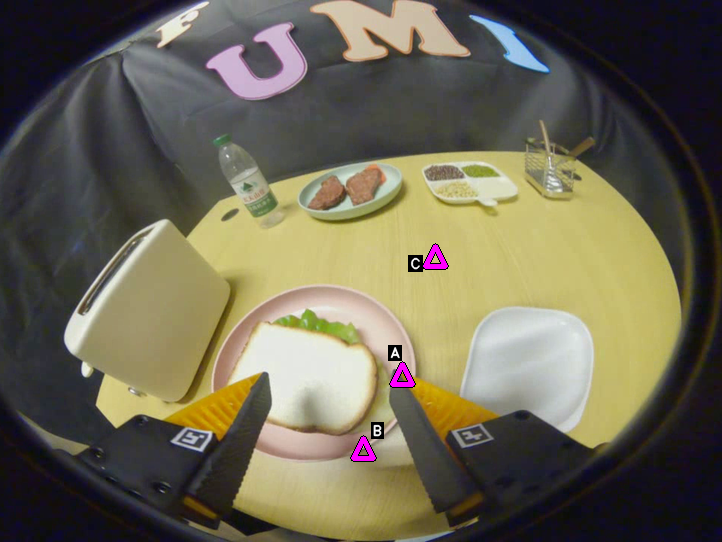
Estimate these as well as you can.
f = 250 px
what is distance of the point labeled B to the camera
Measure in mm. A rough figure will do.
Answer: 154 millimeters
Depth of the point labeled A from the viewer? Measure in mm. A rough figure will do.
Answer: 145 millimeters
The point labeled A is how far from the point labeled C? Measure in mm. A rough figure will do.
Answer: 212 millimeters
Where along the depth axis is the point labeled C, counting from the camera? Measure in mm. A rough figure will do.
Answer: 319 millimeters
